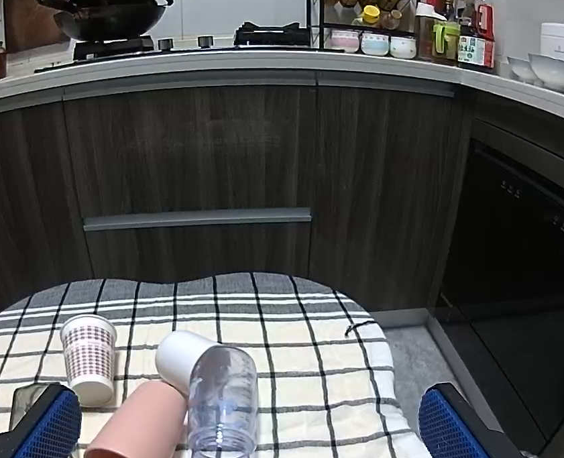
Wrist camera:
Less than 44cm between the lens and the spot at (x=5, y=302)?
no
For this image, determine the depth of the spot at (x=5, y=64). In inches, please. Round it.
Roughly 46in from the viewpoint.
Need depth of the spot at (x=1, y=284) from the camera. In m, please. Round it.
Approximately 1.02m.
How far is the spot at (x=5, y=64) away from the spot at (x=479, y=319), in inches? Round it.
About 68in apart.
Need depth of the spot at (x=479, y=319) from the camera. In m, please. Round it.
About 0.96m.
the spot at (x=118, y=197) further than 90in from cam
no
